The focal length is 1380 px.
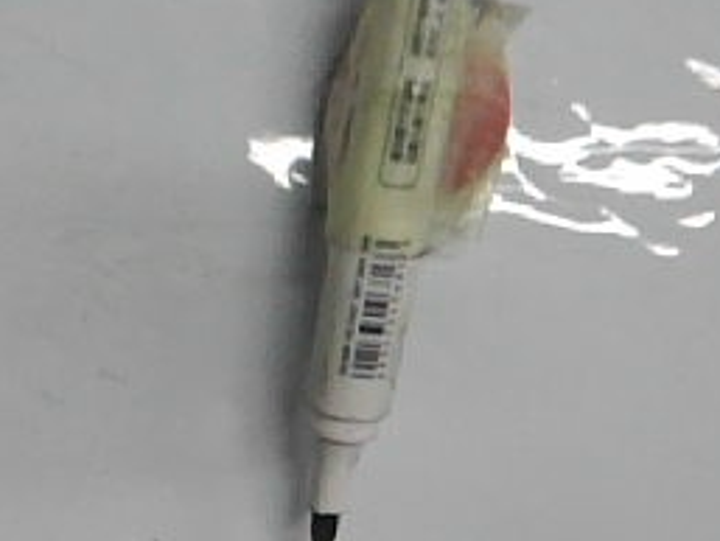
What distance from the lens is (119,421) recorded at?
0.24 metres

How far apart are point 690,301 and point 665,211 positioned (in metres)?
0.02

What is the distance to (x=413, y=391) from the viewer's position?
24.9 cm

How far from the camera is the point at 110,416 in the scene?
0.24 m

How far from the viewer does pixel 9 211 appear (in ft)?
0.77

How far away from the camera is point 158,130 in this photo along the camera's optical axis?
0.768 ft

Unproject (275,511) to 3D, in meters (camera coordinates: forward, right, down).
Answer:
(0.250, -0.015, 0.044)

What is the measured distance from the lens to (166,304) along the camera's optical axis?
24.0 cm

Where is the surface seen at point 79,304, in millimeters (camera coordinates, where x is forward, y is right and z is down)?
(238, -49, 6)

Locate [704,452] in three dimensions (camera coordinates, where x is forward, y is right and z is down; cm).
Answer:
(25.9, 6.1, 3.3)

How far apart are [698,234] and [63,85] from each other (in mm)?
113

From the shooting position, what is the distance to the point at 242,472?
24.8 centimetres

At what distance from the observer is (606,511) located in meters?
0.26

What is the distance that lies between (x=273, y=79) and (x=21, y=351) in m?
0.07

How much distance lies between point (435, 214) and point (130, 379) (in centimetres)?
6.1

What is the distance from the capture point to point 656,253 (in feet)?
0.82

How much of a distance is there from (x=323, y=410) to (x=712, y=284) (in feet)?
0.24

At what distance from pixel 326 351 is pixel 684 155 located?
7.2 cm
